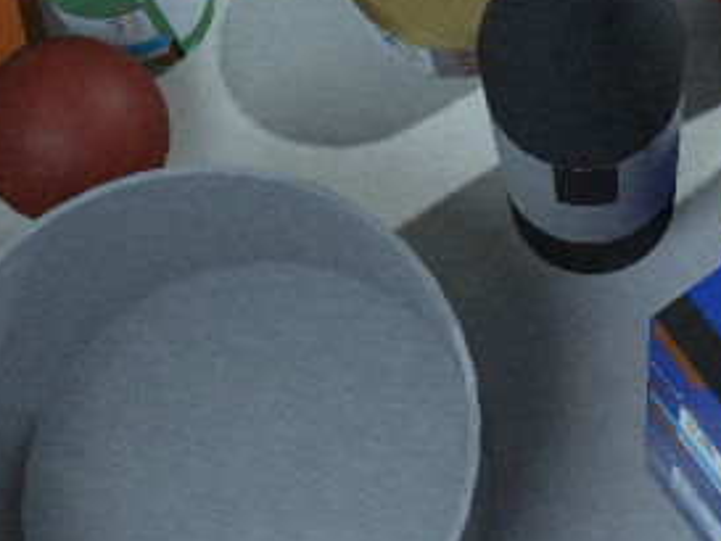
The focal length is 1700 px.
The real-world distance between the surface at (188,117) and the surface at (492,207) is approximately 11.9 centimeters.
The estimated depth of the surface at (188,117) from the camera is 64.3 centimeters.
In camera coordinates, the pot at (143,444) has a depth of 60.7 centimeters.
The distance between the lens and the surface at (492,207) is 61.6 centimeters.
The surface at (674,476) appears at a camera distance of 52.2 centimeters.
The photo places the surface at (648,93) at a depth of 46.3 centimeters.
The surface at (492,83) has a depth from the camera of 47.6 centimeters.
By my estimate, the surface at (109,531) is 60.1 centimeters from the camera.
